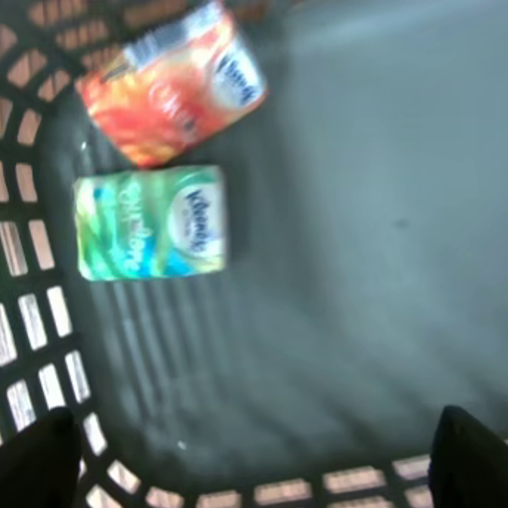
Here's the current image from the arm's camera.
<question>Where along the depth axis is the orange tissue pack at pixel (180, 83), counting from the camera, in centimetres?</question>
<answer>about 20.7 cm</answer>
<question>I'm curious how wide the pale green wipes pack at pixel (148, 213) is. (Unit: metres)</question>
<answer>about 0.051 m</answer>
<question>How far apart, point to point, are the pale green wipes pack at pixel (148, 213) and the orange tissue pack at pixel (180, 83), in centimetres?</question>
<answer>about 6.1 cm</answer>
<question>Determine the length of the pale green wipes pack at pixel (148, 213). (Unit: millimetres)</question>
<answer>about 73 mm</answer>
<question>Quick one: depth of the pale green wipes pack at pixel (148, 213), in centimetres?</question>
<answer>about 23.0 cm</answer>
